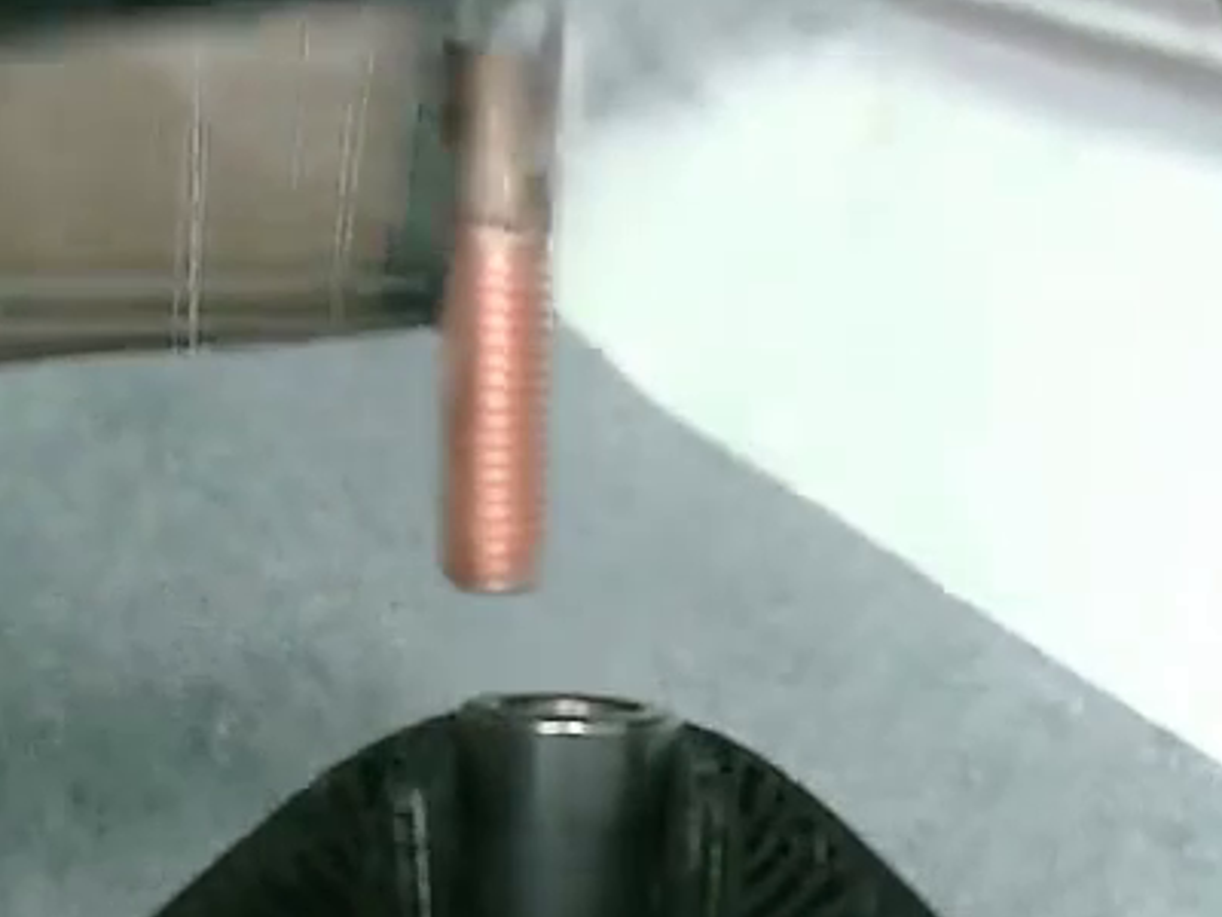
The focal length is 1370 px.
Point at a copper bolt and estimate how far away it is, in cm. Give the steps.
Location: (496, 319)
Opposite edges: (496, 53), (496, 591)
Size in pixels = 591 − 53 = 538 px
True size ≈ 5.1 cm
Depth = focal length × true size / size in pixels = 1370 × 5.1 / 538 = 13.0 cm
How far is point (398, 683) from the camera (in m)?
0.467
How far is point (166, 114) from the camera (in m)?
0.722
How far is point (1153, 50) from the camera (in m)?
0.504
